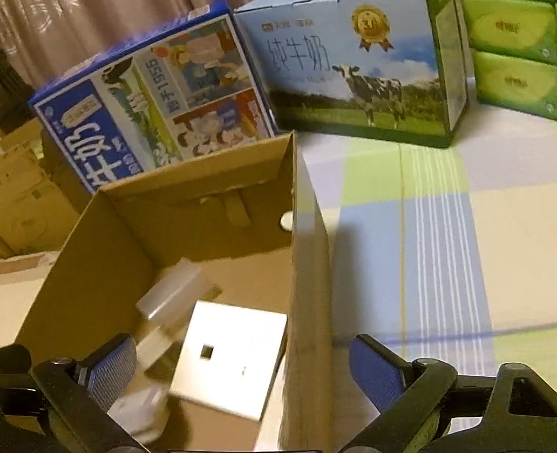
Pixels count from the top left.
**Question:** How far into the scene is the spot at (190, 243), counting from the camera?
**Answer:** Close to 17.0in.

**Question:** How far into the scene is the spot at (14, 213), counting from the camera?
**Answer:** Close to 43.3in.

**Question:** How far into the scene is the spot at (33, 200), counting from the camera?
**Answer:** Close to 41.7in.

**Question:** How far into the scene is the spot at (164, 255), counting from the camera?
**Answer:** Close to 17.7in.

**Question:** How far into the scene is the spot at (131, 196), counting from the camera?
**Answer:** Close to 15.4in.

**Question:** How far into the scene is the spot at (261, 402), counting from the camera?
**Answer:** Close to 11.4in.

